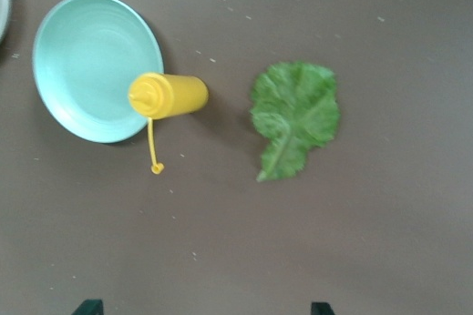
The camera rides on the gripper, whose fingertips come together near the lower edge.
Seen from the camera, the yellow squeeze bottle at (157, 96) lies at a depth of fourteen inches.
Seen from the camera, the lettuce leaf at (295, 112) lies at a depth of eighteen inches.
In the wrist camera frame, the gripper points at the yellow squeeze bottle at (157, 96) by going up.
